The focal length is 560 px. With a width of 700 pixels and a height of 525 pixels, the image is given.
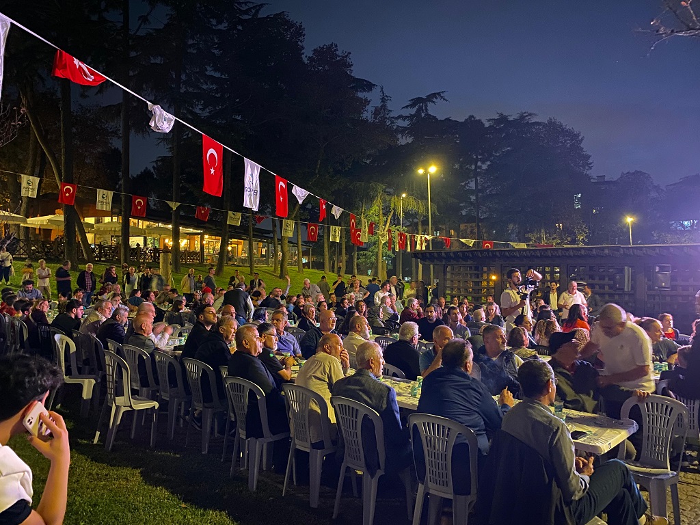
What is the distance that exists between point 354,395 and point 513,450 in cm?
147

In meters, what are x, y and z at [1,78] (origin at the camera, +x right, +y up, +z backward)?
(-3.15, 1.66, -5.04)

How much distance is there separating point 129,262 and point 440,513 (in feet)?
82.8

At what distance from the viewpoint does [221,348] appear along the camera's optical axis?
6.00 metres

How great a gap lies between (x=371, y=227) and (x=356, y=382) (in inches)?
737

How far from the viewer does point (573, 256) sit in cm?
1803

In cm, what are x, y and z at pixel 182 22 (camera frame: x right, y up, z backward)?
(-784, 1124, -2619)

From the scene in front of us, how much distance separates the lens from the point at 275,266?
113ft

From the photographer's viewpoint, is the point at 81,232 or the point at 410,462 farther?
the point at 81,232

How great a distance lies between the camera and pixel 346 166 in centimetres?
3341

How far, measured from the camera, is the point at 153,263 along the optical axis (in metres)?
32.6

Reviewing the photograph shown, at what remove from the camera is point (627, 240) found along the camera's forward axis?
136 ft

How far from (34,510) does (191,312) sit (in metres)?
11.1

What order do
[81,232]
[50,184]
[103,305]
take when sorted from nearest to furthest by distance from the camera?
[103,305]
[81,232]
[50,184]

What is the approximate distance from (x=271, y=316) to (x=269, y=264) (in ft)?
123

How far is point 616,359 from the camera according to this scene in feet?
17.2

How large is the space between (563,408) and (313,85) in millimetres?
29181

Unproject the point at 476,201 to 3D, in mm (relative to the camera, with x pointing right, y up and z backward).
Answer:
(9712, 4686, -42750)

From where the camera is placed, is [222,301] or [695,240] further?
[695,240]

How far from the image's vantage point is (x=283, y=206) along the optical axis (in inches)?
571

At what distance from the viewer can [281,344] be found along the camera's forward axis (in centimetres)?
740

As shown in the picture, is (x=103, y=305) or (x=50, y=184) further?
(x=50, y=184)

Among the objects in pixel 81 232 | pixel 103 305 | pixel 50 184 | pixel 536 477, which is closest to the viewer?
pixel 536 477
